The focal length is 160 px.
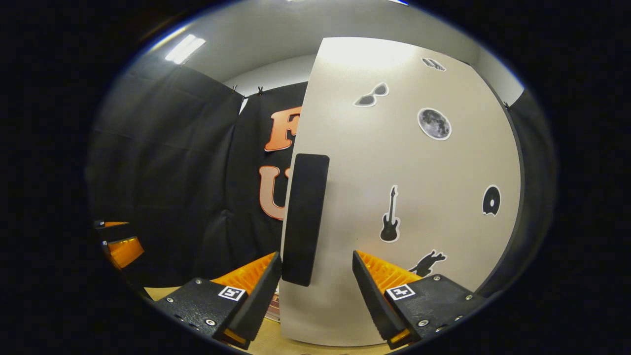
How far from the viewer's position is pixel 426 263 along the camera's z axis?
12.3 centimetres

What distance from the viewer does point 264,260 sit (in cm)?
12.1

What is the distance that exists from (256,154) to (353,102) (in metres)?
0.579

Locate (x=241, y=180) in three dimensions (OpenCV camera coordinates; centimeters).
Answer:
(-33.6, -0.4, 65.2)

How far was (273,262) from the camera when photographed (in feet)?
0.385

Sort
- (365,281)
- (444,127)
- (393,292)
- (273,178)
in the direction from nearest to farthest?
1. (393,292)
2. (365,281)
3. (444,127)
4. (273,178)

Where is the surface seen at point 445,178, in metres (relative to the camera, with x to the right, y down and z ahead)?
(0.139, -0.003, 0.130)

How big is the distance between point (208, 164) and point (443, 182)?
919 mm

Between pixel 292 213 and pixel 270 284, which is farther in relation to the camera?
pixel 292 213

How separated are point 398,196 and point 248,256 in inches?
29.84

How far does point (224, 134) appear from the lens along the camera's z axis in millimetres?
713

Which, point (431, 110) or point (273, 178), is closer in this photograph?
point (431, 110)

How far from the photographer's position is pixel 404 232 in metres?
0.138

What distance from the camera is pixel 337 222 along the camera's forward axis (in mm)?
159

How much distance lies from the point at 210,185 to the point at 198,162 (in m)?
0.171

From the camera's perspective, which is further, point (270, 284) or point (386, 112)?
point (386, 112)

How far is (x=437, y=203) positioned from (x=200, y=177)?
0.931 m

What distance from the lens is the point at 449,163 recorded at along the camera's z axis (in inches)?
5.08

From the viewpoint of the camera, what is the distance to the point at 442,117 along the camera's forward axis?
0.131 metres

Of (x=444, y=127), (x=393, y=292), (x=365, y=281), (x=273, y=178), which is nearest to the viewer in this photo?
(x=393, y=292)

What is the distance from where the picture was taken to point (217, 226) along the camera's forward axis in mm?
661

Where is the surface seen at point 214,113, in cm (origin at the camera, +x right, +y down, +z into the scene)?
(-60.2, -45.2, 70.9)

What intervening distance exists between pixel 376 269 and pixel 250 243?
68.8 cm
